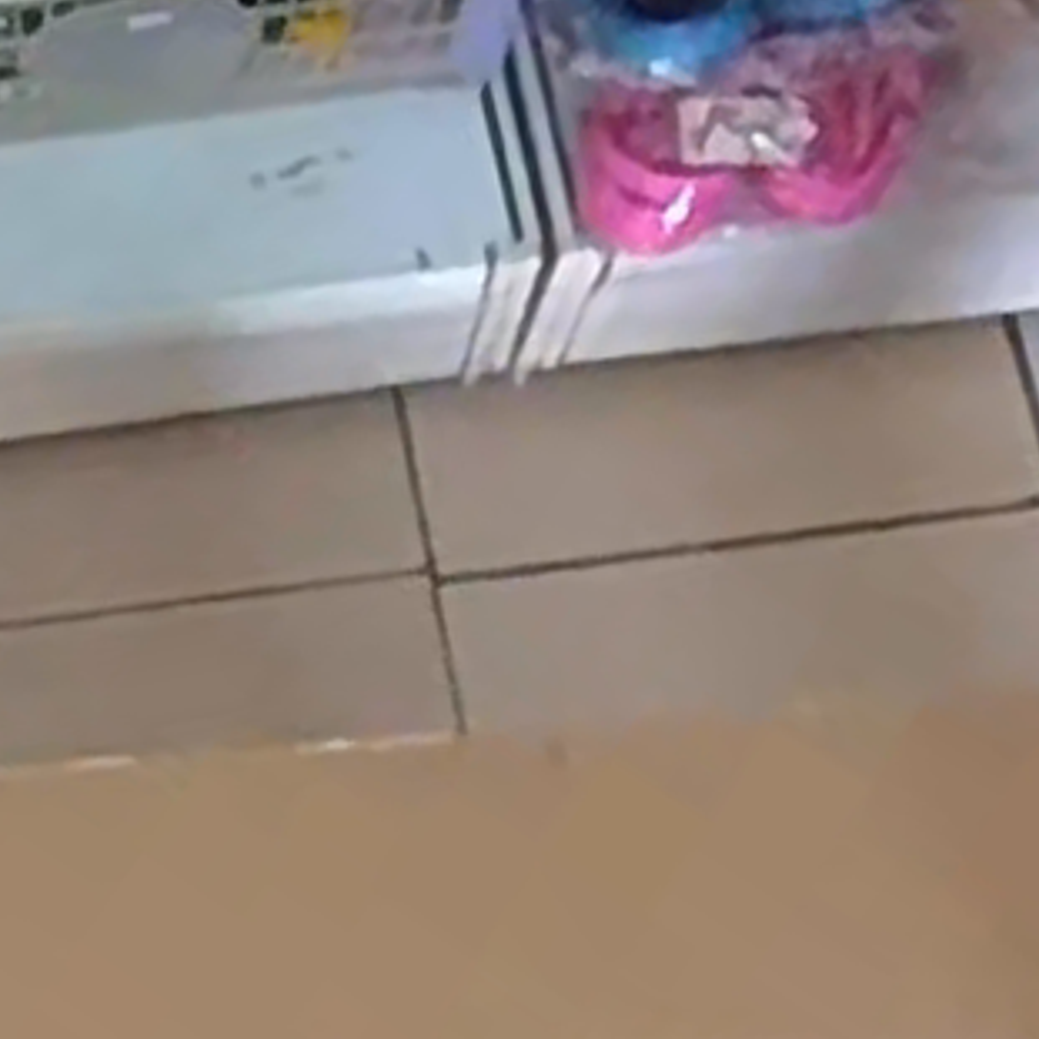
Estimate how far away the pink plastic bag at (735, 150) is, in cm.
110.2
